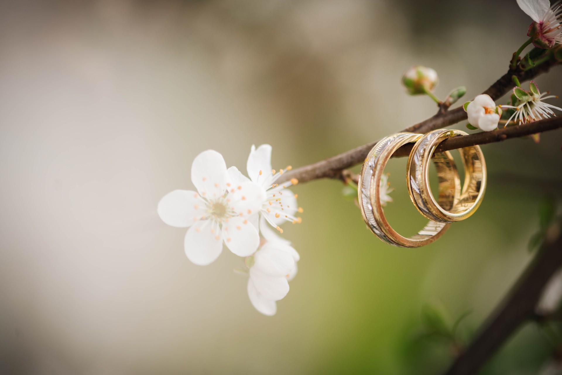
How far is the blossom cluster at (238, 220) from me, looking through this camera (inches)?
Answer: 2.7 inches
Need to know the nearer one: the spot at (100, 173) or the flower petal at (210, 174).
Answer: the flower petal at (210, 174)
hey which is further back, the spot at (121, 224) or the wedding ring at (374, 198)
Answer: the spot at (121, 224)
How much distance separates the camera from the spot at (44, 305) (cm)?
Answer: 8.5 centimetres
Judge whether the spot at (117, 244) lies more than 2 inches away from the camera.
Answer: yes
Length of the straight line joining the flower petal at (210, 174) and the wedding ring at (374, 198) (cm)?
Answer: 3.2 centimetres
